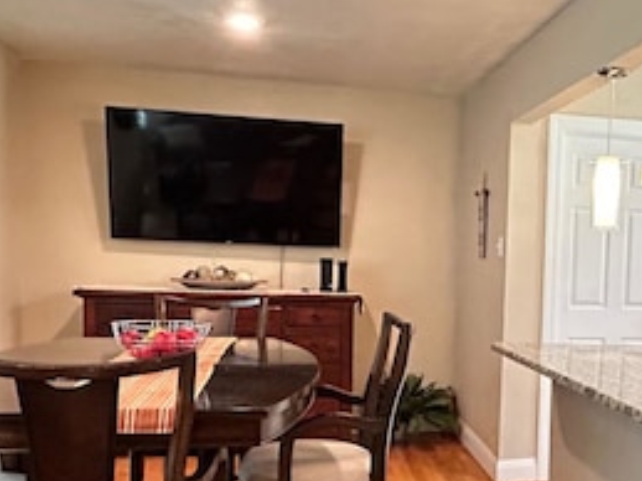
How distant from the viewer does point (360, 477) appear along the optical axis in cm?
248

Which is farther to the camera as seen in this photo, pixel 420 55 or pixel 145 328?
pixel 420 55

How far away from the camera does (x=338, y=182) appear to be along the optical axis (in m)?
5.18

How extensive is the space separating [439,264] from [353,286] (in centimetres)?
61

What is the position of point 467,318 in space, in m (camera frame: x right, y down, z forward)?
(0.95, 0.50, 4.99)

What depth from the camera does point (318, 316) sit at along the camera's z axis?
4829 millimetres

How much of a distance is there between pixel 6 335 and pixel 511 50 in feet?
10.9

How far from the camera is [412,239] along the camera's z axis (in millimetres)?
5337

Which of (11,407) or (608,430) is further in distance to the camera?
(608,430)

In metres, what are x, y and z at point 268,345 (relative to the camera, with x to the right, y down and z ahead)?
(-0.19, 0.42, 3.18)

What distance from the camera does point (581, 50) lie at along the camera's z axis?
10.2 feet

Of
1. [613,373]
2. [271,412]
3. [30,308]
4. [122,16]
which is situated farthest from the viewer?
[30,308]

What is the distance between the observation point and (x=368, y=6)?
11.8 feet

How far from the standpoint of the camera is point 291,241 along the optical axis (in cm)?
523

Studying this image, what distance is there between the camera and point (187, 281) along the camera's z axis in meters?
5.03

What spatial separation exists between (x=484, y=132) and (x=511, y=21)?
1.17 metres

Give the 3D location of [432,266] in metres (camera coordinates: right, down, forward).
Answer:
(0.77, 0.18, 5.34)

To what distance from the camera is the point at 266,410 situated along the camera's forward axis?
2007mm

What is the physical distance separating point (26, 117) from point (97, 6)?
4.93 feet

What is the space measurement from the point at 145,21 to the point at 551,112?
6.62 ft

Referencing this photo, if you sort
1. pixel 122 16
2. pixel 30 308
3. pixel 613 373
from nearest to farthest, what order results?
pixel 613 373, pixel 122 16, pixel 30 308

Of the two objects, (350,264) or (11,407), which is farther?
(350,264)

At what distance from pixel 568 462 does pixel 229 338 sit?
4.88 ft
